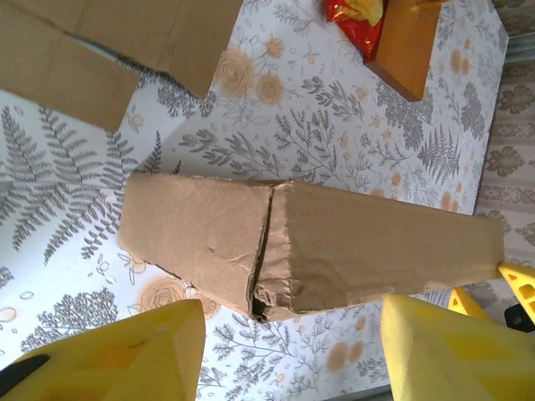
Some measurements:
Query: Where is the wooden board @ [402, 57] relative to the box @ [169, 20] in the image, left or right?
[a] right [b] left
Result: [a]
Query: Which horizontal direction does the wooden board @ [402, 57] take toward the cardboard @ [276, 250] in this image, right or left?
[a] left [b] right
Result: [a]
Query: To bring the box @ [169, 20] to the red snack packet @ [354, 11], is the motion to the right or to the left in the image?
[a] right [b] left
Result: [a]
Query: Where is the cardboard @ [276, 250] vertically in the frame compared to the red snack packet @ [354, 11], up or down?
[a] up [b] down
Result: [b]
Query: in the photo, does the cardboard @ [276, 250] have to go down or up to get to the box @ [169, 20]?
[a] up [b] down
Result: [a]
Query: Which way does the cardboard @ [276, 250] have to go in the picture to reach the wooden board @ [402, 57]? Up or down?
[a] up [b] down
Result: [a]
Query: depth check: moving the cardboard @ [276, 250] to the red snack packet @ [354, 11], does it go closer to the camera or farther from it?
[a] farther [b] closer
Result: [a]
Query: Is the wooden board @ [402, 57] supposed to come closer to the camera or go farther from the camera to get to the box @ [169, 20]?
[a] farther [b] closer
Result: [b]
